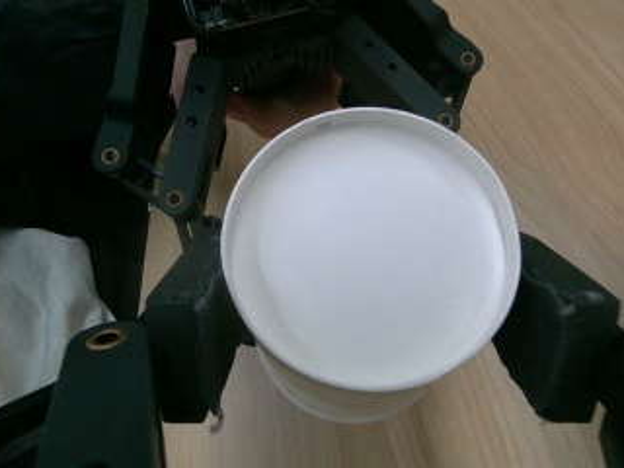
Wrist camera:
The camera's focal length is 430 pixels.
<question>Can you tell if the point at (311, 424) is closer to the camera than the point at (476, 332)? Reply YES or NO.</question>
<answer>NO</answer>
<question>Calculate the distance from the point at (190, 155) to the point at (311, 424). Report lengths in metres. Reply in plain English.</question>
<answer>Looks like 0.14 m.</answer>
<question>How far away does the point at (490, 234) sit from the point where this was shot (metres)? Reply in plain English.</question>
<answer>The depth is 0.08 m.</answer>
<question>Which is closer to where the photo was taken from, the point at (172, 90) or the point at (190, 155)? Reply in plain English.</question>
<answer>The nearer one is the point at (190, 155).</answer>
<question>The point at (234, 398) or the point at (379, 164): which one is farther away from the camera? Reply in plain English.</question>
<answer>The point at (234, 398) is the more distant one.</answer>
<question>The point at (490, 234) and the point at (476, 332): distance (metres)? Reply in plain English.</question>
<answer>Straight line: 0.02 m.</answer>
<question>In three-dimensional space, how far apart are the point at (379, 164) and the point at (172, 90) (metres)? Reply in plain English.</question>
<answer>I'd say 0.10 m.</answer>
